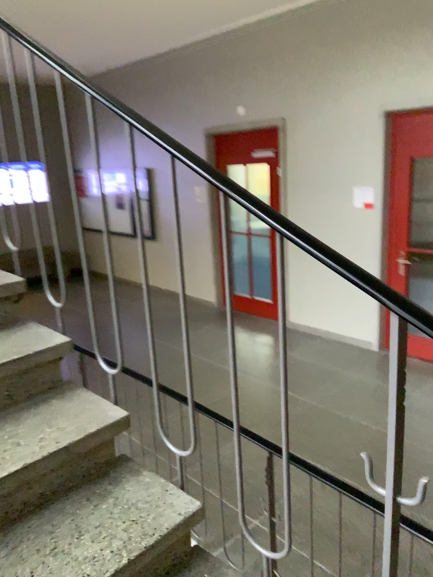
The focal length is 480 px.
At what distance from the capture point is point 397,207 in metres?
4.75

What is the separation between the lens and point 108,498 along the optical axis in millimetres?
1275

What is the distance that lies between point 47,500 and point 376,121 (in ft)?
14.5

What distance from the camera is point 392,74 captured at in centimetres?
441

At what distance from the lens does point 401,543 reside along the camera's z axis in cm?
173

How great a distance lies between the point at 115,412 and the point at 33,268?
2.33 ft

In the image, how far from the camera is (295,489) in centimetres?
291

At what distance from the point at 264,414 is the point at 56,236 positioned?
9.55 feet

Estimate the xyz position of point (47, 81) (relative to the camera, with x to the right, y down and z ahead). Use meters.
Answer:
(-0.50, -0.60, 1.44)

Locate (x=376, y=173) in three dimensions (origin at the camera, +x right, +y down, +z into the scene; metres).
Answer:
(1.59, -1.07, 4.74)

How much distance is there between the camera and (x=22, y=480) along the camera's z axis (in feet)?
4.00

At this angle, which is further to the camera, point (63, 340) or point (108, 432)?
point (63, 340)

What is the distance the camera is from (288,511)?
2.47 metres

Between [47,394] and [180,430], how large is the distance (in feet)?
4.55

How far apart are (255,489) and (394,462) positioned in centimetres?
235

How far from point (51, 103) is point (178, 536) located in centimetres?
125

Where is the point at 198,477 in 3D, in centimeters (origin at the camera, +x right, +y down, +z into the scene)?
(-9, 103, 253)

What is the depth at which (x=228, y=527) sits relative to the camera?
8.79ft

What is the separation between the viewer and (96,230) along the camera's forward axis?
137 cm
